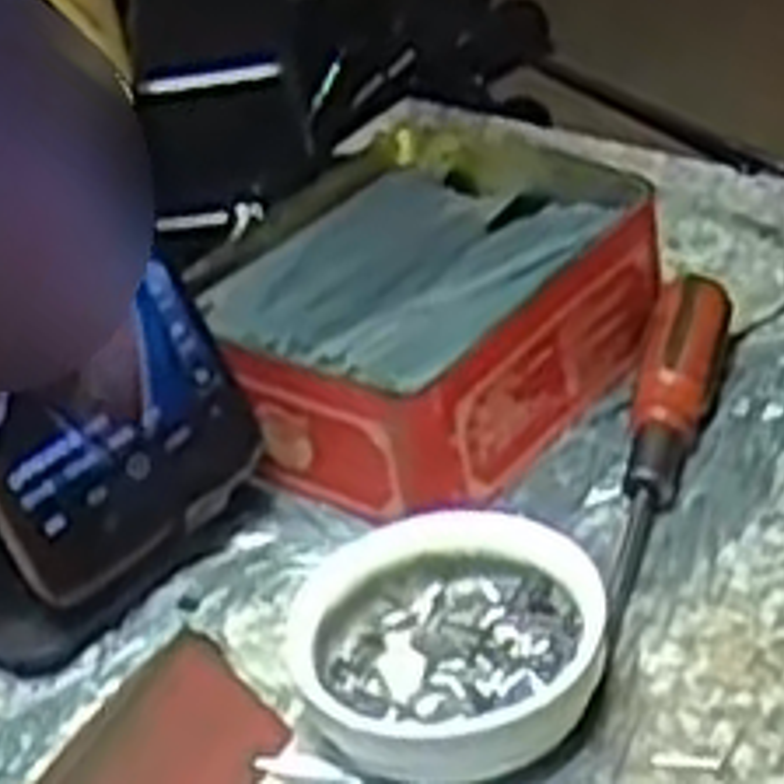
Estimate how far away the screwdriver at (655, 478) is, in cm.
50.5
